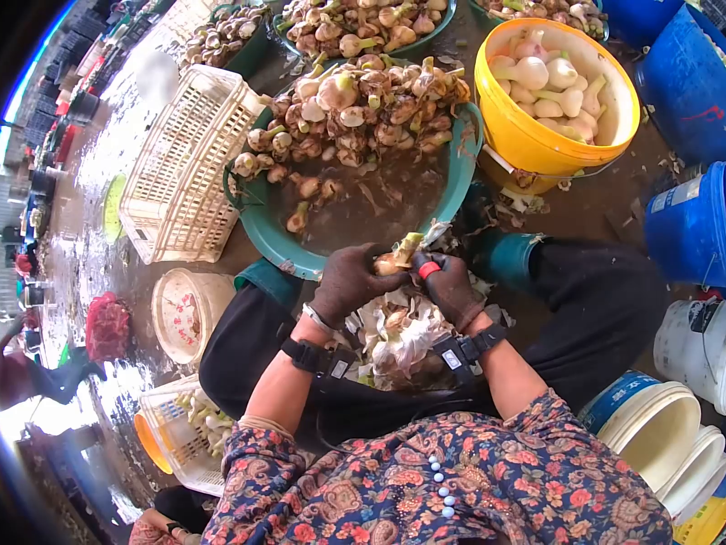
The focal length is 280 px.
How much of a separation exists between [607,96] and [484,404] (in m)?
0.643

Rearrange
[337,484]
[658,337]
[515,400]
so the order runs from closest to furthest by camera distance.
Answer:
1. [337,484]
2. [515,400]
3. [658,337]

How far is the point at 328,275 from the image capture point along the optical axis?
37.8 centimetres

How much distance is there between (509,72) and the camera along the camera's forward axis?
13.26 inches

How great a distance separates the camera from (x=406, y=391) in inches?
21.25

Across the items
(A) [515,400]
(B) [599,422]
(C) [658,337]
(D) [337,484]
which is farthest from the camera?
(C) [658,337]

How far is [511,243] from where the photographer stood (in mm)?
451

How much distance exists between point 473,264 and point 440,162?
0.244 metres

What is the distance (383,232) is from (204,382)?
0.468 metres

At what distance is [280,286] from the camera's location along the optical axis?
56.1 cm

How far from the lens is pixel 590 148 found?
0.926 ft

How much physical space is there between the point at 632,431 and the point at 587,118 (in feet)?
1.932

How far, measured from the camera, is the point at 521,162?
438 mm

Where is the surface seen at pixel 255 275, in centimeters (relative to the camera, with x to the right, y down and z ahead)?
(-21.7, 0.5, 53.7)

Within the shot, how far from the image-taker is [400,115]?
0.479 meters

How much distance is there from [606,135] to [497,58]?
26.6 centimetres

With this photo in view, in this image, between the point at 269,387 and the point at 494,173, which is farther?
the point at 494,173

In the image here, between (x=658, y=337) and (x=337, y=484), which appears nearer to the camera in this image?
(x=337, y=484)

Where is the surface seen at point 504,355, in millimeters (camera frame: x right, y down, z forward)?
(180, 108, 317)

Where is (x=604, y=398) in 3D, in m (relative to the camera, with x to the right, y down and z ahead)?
(0.500, 0.274, 0.382)

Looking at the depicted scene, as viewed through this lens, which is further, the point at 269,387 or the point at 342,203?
the point at 342,203

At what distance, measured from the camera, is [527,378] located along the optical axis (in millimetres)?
297

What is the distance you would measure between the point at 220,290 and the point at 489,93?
761mm
